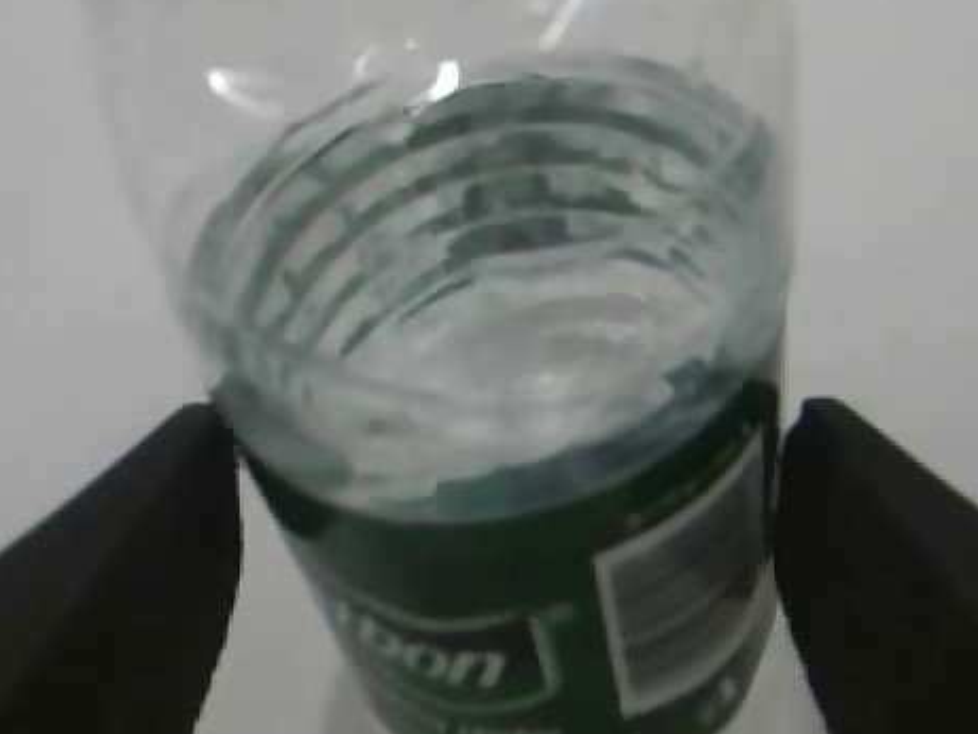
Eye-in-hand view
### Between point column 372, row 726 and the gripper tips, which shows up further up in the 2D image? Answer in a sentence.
In the 2D image, the gripper tips appear further up.

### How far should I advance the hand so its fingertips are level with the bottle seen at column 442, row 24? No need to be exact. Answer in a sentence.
The bottle lies ahead of the gripper tips, along the gripper axis, by 20 cm.

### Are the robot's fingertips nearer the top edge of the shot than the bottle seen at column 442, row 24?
Nope.

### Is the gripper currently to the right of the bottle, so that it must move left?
Yep.

